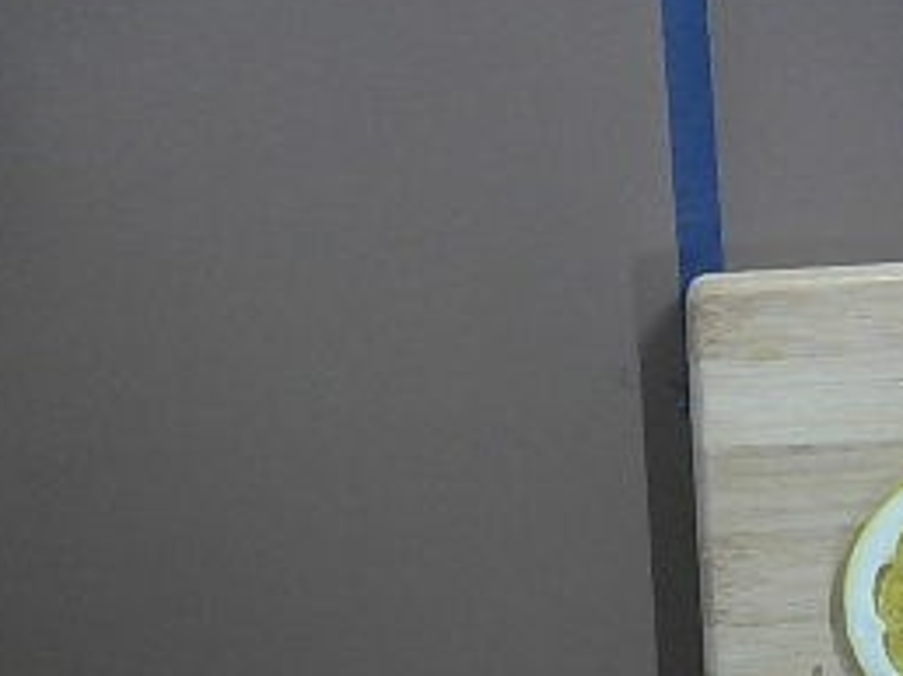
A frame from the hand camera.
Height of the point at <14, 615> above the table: 0.0cm.
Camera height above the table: 35.6cm.
